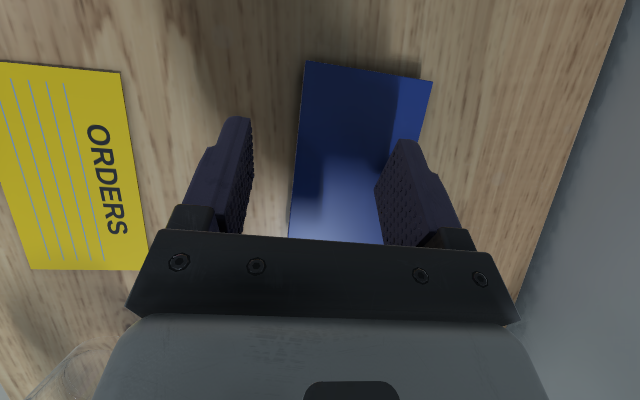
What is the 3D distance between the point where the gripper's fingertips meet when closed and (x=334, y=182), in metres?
0.029

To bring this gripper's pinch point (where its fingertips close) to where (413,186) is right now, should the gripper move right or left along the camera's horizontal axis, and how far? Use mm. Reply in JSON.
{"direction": "right", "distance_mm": 37}

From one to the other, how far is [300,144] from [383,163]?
52 millimetres

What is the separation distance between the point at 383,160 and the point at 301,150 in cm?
5.0

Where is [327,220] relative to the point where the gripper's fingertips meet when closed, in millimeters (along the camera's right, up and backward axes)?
(4, -35, -34)

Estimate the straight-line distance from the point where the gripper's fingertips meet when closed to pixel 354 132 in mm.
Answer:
31

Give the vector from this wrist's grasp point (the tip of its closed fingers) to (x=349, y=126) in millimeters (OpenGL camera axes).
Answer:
(16, 21, -15)

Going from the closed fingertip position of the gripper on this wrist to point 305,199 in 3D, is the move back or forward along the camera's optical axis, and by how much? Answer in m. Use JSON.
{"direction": "forward", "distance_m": 0.027}

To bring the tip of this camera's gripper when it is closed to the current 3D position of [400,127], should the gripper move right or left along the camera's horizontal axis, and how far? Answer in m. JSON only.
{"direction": "right", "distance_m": 0.047}

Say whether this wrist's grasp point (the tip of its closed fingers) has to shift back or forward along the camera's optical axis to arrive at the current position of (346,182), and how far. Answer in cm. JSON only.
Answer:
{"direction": "forward", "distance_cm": 2.6}

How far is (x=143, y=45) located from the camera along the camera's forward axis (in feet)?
0.447

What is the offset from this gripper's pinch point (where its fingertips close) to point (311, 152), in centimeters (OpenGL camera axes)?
(-0.5, 0.6, -1.8)

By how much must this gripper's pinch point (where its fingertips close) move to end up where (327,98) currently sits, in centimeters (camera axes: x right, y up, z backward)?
(0.4, 3.4, -0.9)

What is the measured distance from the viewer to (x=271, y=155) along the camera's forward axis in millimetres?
163

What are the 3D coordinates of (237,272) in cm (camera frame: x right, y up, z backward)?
(-2.0, -1.7, -6.0)

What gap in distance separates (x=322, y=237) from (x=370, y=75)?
0.330 feet

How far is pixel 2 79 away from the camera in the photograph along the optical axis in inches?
5.24

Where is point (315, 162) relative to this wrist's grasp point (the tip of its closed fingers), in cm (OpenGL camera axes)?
(-0.3, 0.1, -2.0)

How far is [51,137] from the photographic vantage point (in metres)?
0.145

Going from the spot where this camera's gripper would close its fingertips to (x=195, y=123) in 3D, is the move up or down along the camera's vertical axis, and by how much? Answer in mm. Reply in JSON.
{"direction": "up", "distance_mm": 25}
